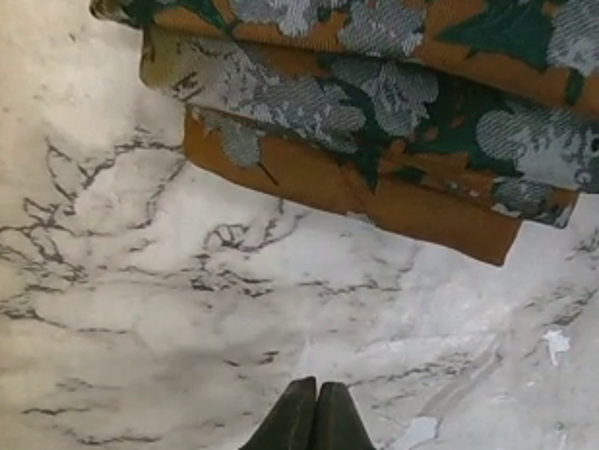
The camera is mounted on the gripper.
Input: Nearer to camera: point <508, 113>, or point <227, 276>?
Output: point <508, 113>
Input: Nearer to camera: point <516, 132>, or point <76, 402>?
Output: point <516, 132>
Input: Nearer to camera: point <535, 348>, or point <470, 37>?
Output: point <470, 37>
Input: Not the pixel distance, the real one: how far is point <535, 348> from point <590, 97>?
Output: approx. 0.092 metres
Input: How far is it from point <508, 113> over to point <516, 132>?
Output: approx. 0.003 metres
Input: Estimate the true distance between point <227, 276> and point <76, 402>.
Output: approx. 0.044 metres
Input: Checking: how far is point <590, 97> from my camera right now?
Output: approx. 0.107 metres
